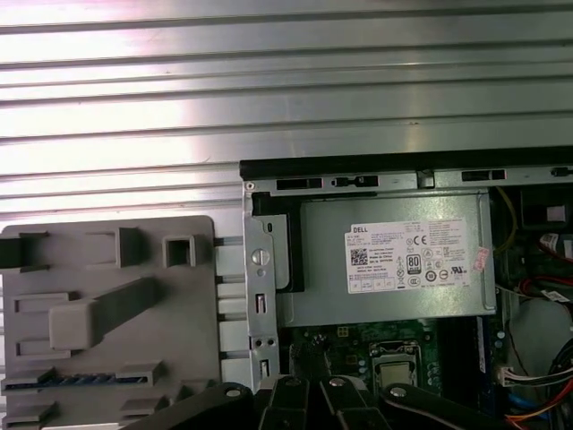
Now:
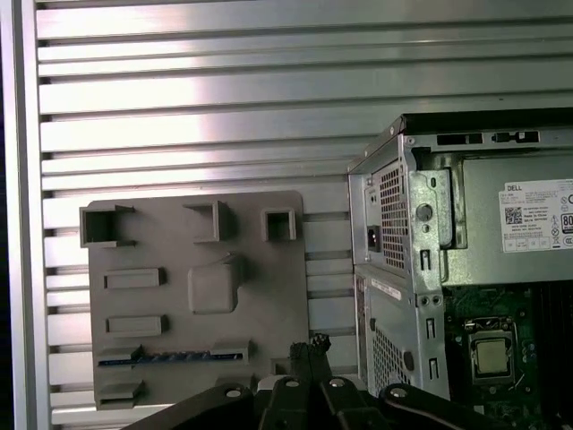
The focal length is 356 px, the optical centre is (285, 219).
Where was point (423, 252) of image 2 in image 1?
[258, 295]
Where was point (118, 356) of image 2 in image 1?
[25, 379]
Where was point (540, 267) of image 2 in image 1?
[385, 307]
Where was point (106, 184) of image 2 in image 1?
[22, 208]
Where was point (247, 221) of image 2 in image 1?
[158, 246]
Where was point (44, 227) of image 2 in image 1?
out of view
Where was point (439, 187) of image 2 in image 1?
[275, 232]
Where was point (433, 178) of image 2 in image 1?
[270, 223]
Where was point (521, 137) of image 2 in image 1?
[361, 181]
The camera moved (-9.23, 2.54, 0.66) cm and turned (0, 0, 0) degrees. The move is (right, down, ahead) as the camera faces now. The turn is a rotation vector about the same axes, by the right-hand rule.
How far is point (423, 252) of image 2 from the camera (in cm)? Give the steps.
Same point in image 1: (258, 295)
Lens distortion: small
Corrected for the turn = (258, 295) rotated by (0, 0, 0) degrees = (258, 295)
Disparity in x = 258 − 423 = -165 px
Pixels from centre = 258 − 285 = -27 px
Depth = (focal length × move right − pixels from centre × move ahead) / disparity = (356 × (-9.23) − (-27) × 0.66) / (-165) = (-3285.88 − (-17.82)) / (-165) = -3268.06 / (-165) = 19.8 cm
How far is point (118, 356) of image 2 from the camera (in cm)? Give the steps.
Same point in image 1: (25, 379)
Lens distortion: small
Corrected for the turn = (25, 379) rotated by (0, 0, 0) degrees = (25, 379)
Disparity in x = 25 − 118 = -93 px
Pixels from centre = 25 − 285 = -260 px
Depth = (focal length × move right − pixels from centre × move ahead) / disparity = (356 × (-9.23) − (-260) × 0.66) / (-93) = (-3285.88 − (-171.6)) / (-93) = -3114.28 / (-93) = 33.5 cm
